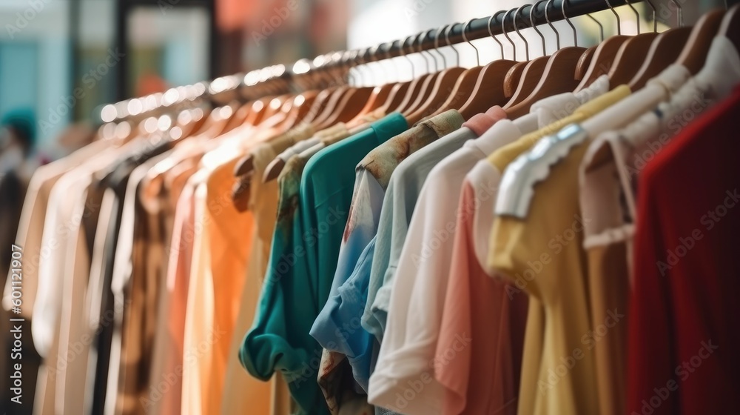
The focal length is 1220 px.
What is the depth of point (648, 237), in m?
1.49
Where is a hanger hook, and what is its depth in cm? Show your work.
Location: (520, 34)
Endpoints: (516, 9), (527, 60)
Apparent size = √((527 - 516)² + (60 - 9)²) = 52 px
True size ≈ 9.0 cm
Depth = focal length · true size / apparent size = 1220 · 9.0 / 52 = 211.2 cm
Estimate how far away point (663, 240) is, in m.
1.50
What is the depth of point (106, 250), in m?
2.49
